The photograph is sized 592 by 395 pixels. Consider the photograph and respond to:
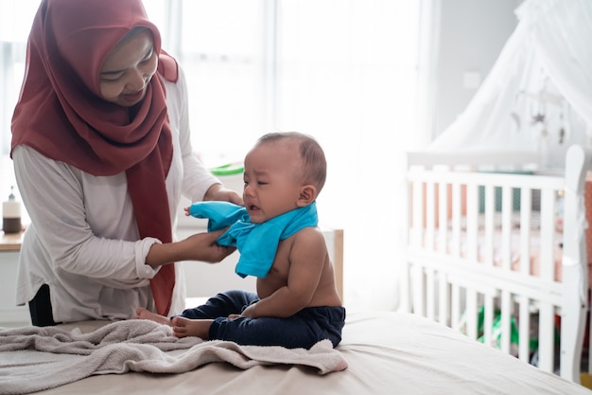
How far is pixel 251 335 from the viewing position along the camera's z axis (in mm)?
1129

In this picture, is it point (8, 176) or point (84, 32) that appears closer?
point (84, 32)

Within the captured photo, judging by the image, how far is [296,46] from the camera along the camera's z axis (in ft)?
11.1

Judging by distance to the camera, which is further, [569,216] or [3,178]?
[3,178]

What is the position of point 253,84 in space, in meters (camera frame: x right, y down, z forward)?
(-0.24, -0.65, 3.36)

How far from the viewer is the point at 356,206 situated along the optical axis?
3.56 m

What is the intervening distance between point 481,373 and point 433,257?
1836mm

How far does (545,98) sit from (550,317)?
1454 mm

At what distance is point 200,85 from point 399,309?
1.69 m

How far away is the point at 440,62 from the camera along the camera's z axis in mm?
3773

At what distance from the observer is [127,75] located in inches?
49.3

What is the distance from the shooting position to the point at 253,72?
335 centimetres

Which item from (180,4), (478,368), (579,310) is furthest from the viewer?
(180,4)

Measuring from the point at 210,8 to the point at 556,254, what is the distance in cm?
217

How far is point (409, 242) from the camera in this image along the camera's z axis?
3.04m

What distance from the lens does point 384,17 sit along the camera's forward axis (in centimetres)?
352

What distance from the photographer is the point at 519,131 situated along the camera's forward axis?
11.1 ft

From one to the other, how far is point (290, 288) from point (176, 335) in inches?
10.0

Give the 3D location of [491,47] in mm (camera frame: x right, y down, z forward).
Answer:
(1301, -995, 3898)

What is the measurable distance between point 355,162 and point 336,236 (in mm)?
1361

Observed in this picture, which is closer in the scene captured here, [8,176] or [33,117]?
[33,117]

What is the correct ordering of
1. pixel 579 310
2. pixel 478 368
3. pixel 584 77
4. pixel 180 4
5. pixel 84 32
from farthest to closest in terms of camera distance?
pixel 180 4 > pixel 584 77 > pixel 579 310 > pixel 84 32 > pixel 478 368

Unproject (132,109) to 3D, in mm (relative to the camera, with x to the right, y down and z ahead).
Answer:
(-392, -212, 1407)
